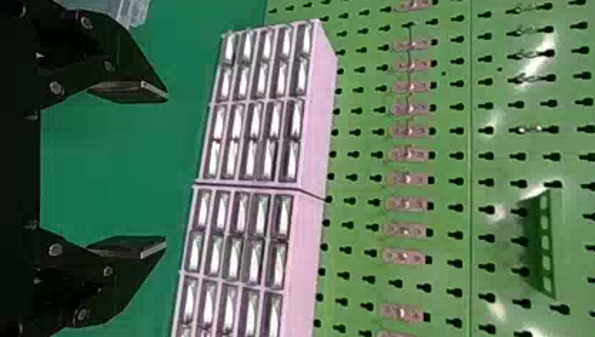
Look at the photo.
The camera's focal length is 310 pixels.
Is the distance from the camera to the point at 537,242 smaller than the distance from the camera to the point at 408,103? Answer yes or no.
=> Yes
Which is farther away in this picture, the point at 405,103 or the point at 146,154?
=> The point at 405,103
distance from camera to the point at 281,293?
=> 19.5 inches
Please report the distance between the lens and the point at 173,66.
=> 21.7 inches
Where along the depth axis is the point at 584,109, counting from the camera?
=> 20.8 inches
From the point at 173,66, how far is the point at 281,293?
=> 17.1 inches
